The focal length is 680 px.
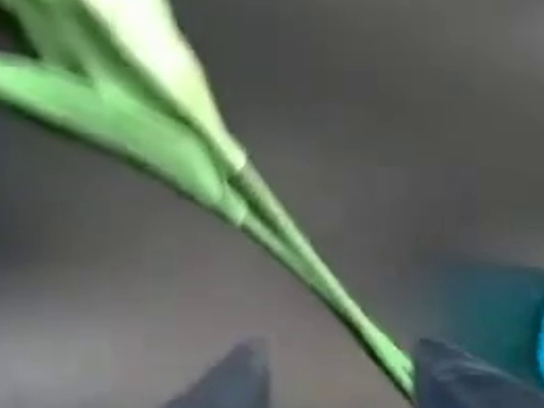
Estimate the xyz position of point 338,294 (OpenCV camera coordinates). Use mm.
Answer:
(24, 32, 240)

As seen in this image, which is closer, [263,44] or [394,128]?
[263,44]

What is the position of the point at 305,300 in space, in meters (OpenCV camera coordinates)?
(0.012, 0.034, 0.235)

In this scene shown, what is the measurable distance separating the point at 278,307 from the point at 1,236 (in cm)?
9.2

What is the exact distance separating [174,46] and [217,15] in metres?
0.03

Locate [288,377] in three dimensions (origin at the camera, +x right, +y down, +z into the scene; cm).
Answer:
(0.6, 6.1, 23.3)

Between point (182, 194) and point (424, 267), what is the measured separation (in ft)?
0.35

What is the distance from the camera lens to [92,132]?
0.629 ft

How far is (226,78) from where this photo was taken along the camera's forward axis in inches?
8.51

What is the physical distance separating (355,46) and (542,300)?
0.486 ft

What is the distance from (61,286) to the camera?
0.19m

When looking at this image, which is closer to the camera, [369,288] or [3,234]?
[3,234]

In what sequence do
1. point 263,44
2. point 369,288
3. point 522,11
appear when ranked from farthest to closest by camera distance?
1. point 522,11
2. point 369,288
3. point 263,44

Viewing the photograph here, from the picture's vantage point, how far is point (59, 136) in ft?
0.63

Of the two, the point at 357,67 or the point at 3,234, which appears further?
the point at 357,67

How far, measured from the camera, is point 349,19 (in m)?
0.24

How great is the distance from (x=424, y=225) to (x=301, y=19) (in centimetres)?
9.2

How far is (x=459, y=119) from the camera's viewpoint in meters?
0.27

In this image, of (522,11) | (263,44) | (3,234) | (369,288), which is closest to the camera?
(3,234)

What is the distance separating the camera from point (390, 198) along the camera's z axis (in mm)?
253

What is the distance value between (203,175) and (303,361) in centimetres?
7.8

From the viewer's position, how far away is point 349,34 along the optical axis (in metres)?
0.24

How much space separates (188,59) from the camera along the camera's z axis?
0.20 m
